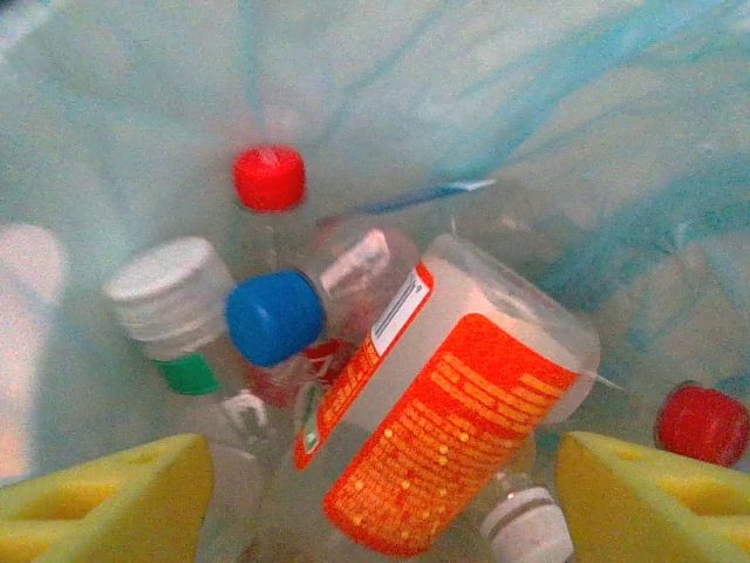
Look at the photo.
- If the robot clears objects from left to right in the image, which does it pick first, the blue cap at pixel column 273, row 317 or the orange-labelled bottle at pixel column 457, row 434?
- the blue cap
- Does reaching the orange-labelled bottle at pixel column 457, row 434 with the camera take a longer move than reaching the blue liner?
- no
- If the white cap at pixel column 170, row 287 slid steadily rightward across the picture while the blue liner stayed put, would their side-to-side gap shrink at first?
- yes
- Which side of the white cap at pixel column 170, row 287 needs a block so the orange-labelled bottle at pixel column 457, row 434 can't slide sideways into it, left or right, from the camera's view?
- right
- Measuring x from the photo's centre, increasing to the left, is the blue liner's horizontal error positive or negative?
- negative
